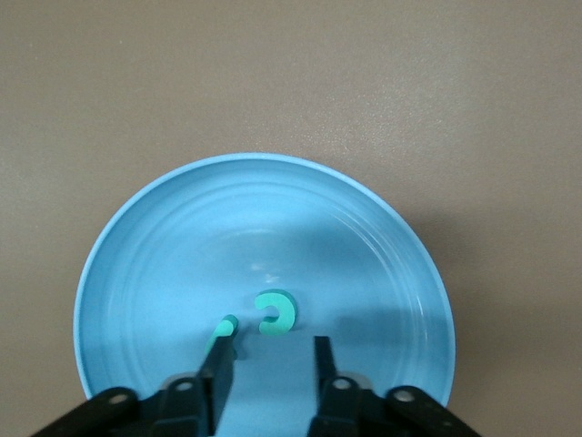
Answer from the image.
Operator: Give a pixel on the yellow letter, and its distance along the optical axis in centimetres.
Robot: There isn't a yellow letter in this view.
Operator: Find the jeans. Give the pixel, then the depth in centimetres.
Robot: I can't see the jeans here.
